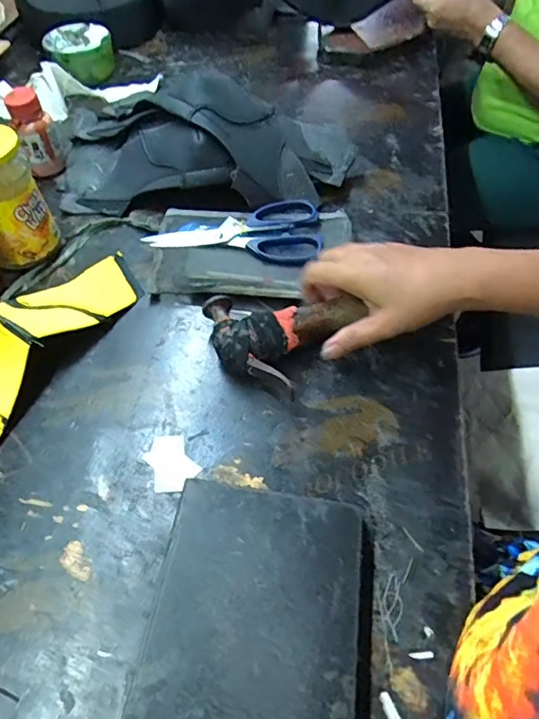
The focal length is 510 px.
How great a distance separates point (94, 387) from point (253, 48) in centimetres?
66.6

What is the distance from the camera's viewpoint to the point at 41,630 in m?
0.345

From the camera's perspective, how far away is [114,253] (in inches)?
21.85

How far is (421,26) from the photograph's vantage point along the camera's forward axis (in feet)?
2.646

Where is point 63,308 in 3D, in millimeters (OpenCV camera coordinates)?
(-196, -49, 475)

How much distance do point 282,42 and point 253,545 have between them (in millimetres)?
811

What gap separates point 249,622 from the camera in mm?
329

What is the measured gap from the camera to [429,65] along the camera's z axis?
792mm

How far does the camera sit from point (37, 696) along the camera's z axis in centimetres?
32.5

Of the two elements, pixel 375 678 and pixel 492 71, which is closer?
pixel 375 678

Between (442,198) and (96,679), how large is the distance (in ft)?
1.854

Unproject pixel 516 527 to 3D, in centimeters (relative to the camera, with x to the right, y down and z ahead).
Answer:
(27.8, 18.8, 60.6)

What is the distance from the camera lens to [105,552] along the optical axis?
1.228 ft

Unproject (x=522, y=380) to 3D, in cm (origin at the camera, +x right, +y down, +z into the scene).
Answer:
(33.2, 2.6, 69.8)

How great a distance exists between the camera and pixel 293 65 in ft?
2.646

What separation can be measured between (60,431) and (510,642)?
1.142ft

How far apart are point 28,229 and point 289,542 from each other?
1.296 ft

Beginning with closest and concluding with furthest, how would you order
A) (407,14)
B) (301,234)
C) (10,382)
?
(10,382) < (301,234) < (407,14)

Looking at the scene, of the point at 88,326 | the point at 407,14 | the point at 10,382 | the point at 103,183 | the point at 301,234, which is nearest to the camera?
the point at 10,382

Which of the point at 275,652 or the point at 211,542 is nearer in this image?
the point at 275,652

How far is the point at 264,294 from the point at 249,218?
10.4 centimetres

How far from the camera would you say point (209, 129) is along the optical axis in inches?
21.44

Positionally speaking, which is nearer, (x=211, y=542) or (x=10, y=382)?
(x=211, y=542)
